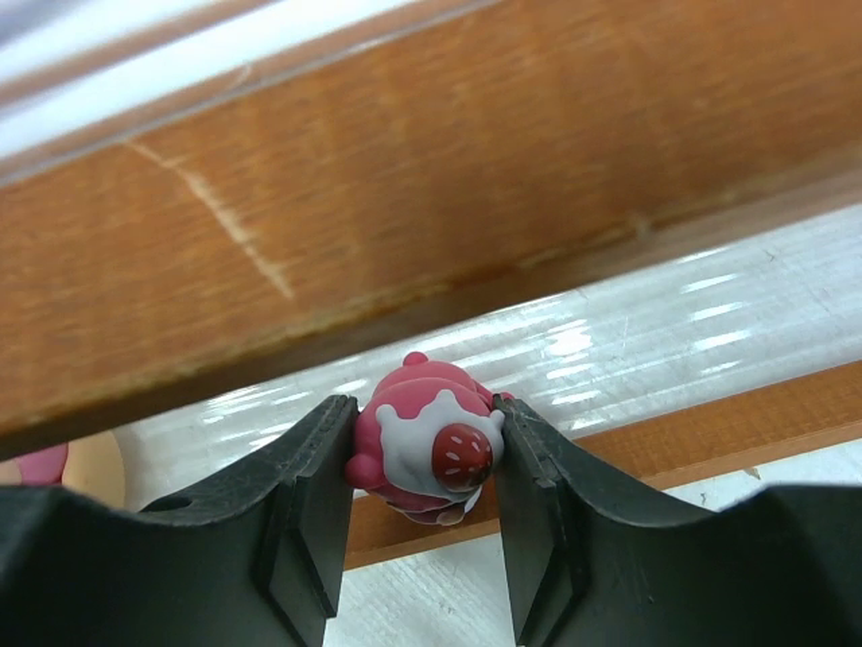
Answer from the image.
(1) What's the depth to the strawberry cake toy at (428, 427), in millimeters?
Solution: 114 millimeters
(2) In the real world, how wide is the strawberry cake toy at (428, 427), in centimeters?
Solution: 3.1 centimeters
